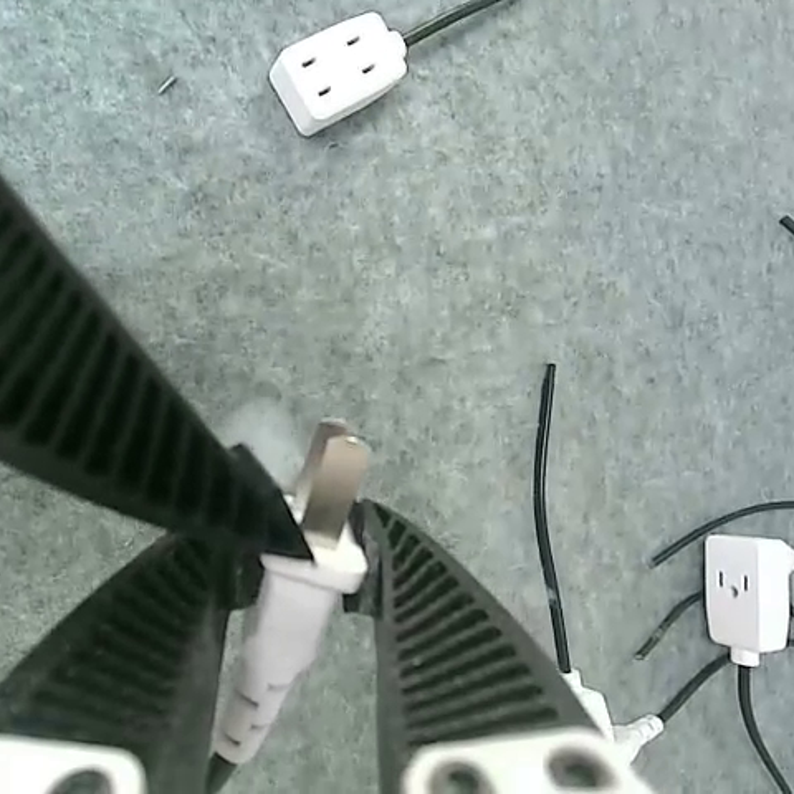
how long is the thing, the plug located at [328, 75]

About 58 millimeters

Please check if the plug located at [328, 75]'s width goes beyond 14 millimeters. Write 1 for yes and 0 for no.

1

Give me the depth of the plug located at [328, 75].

About 301 millimeters

